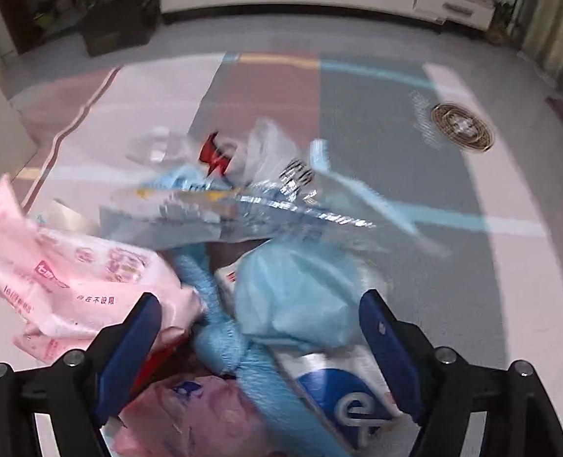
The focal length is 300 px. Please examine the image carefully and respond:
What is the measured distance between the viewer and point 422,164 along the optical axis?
0.256 meters

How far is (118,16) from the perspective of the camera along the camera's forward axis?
3.546 feet

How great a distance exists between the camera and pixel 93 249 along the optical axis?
117 mm

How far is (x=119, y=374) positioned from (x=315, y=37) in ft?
5.056

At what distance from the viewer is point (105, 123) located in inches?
10.88

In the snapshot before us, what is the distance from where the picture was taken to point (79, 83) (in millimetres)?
326

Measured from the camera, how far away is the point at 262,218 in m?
0.132

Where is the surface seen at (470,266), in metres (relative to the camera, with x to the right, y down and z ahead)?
(0.150, 0.032, 0.205)

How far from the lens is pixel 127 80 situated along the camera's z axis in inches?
12.61

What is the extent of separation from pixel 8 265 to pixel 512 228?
1.202ft

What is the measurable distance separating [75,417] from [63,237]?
0.096 m

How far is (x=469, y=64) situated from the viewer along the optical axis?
125.6cm

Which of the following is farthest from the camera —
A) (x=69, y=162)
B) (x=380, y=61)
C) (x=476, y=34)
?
(x=476, y=34)

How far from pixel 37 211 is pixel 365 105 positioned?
0.350 meters

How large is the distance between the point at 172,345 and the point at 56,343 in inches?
2.10

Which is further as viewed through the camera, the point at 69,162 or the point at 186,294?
the point at 69,162

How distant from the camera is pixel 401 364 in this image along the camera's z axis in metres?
0.075

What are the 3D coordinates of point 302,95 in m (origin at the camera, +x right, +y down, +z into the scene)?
(0.024, -0.142, 0.300)

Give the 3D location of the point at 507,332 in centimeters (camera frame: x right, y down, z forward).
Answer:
(17.7, 8.2, 17.6)

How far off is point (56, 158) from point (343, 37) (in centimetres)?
145.2

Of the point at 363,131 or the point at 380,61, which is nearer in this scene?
the point at 363,131

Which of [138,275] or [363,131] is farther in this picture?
[363,131]

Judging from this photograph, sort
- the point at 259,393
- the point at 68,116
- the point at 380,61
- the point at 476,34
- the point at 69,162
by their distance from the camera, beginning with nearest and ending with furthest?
the point at 259,393 → the point at 69,162 → the point at 68,116 → the point at 380,61 → the point at 476,34
